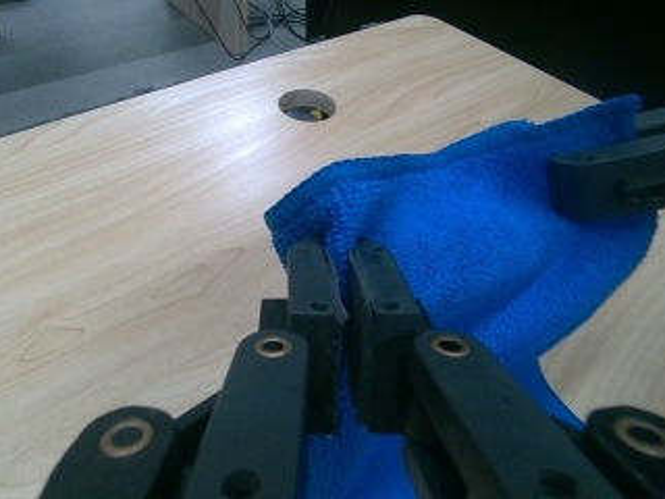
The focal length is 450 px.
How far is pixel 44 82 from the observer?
1302 millimetres

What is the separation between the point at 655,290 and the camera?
30.1cm

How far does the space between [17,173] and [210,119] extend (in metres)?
0.14

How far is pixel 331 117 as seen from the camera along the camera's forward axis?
0.38 metres

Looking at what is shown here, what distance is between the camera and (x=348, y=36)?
47.8 cm

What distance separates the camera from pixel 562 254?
158mm

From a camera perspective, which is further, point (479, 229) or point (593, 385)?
point (593, 385)

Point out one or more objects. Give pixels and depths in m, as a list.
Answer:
- blue towel [460, 227]: 0.127 m

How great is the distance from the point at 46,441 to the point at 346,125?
11.65 inches

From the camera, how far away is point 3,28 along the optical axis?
57.90 inches

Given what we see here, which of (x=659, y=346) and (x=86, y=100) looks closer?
(x=659, y=346)

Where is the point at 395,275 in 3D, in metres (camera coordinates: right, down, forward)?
(0.012, 0.005, 0.088)

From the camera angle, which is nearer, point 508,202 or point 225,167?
point 508,202

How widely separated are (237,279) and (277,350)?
0.637 feet

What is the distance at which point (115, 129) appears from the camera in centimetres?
33.0

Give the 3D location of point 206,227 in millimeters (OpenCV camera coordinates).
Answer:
(-80, -14, 279)

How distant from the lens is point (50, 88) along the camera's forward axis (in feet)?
4.22

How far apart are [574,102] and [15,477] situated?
0.51 meters
